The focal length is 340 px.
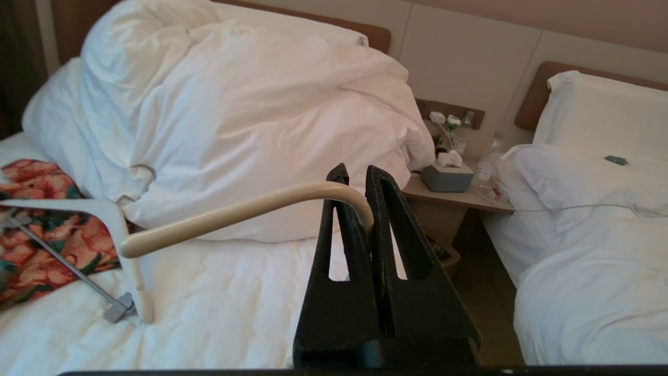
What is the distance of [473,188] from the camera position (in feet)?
4.44

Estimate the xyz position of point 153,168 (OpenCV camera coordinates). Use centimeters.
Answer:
(-37.8, -4.6, 69.3)

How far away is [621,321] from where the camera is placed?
697mm

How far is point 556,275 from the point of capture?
2.813ft

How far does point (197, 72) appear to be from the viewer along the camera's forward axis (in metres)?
0.70

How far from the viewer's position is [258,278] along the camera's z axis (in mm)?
680

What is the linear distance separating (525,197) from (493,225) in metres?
0.21

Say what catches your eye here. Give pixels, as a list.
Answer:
- hanger [235, 212]

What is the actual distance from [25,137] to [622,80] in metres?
2.19

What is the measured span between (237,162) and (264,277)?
9.41 inches

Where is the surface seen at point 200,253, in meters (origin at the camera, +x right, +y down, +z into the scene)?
(-0.289, 0.131, 0.715)

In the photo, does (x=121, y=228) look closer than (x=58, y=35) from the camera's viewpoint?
Yes

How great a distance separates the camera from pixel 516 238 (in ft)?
4.00

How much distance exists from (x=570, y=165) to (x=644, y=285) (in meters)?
0.50

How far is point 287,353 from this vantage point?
0.55m

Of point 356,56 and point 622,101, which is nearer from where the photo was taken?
point 356,56

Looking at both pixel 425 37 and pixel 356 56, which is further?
pixel 425 37

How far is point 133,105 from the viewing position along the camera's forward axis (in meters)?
0.70
